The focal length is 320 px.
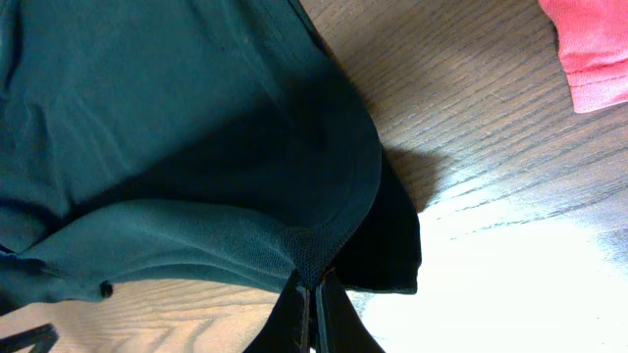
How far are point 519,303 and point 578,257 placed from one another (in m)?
0.04

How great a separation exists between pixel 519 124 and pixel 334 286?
5.12 inches

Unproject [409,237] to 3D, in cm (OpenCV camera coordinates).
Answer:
(5.7, 3.7, 18.5)

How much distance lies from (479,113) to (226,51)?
0.517ft

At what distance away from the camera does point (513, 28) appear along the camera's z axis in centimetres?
14.1

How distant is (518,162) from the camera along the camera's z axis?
156 millimetres

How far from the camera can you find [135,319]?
0.40 meters

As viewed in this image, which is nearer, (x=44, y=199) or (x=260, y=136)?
(x=260, y=136)

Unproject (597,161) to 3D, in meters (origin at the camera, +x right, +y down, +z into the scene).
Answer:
(0.128, -0.006, 0.142)

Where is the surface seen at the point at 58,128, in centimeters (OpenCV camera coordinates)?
(-25.3, -4.6, 31.5)

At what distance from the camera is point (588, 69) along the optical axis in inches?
5.12

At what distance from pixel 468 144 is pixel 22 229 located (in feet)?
1.55

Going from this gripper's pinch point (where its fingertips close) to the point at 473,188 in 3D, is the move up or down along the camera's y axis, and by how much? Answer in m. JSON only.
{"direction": "up", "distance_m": 0.028}

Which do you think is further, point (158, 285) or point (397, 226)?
point (158, 285)

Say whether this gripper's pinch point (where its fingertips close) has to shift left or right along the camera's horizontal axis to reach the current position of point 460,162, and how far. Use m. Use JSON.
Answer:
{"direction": "right", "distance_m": 0.080}

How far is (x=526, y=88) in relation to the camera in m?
0.14

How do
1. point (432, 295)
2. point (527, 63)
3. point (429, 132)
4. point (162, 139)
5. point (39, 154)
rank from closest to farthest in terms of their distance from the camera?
point (527, 63), point (429, 132), point (432, 295), point (162, 139), point (39, 154)

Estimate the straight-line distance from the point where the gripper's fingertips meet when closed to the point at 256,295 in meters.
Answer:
0.20

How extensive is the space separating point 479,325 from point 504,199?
82 mm

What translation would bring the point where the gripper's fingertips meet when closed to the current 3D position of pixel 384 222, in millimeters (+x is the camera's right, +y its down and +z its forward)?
(43, -7, 92)

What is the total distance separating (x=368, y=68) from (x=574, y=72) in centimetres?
9.1

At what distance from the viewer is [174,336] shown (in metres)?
0.37

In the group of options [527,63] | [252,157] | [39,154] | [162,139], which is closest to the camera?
[527,63]

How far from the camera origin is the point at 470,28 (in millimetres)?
148

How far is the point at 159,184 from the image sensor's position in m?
0.28

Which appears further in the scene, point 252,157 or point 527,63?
point 252,157

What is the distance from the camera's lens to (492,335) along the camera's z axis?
189mm
